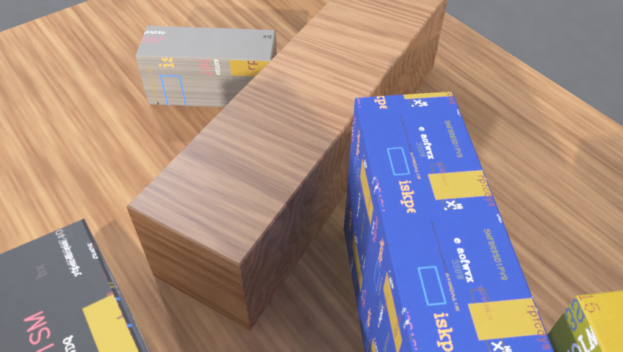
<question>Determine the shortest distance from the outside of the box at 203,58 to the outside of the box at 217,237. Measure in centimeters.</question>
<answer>1.3</answer>
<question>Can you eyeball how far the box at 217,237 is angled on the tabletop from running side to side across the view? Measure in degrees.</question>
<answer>60</answer>
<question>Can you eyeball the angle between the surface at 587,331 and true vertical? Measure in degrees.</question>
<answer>0</answer>
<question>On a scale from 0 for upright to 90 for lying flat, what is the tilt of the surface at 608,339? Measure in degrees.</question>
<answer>90</answer>
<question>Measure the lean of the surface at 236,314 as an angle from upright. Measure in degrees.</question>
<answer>0</answer>
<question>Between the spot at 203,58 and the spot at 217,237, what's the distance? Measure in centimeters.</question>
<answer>14.3</answer>
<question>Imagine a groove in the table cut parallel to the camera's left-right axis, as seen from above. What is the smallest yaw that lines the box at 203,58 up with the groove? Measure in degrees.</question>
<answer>3</answer>
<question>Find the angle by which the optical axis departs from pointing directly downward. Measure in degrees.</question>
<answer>40</answer>
